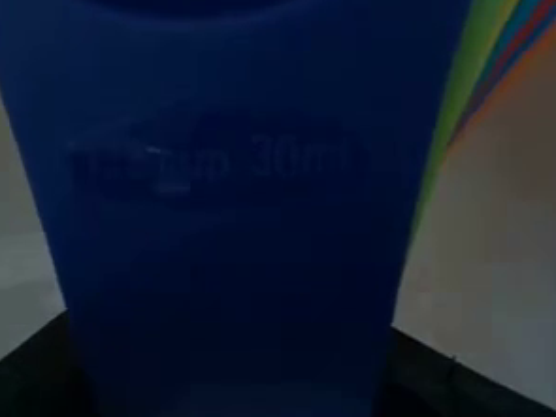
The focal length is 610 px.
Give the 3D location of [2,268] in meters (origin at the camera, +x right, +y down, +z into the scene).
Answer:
(-0.064, 0.014, 0.133)

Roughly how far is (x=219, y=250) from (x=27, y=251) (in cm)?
9.0

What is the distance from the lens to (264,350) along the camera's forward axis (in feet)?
0.223

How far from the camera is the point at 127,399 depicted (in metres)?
0.070

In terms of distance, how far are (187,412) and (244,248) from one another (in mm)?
24

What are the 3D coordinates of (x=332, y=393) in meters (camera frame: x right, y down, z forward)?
(0.006, 0.021, 0.072)

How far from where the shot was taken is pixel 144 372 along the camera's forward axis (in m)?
0.068

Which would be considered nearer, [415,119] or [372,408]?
[415,119]

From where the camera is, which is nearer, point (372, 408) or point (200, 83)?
point (200, 83)

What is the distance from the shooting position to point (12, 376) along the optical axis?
0.212ft

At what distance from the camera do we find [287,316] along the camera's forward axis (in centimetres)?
6.6

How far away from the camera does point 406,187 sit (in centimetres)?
5.8

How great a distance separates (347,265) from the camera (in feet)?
0.206

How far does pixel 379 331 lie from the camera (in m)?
0.068

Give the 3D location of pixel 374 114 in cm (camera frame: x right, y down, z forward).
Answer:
(0.8, -0.8, 5.4)

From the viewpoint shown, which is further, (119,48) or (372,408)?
(372,408)

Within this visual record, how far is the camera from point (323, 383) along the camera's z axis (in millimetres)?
71

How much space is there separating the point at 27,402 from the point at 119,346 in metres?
0.012
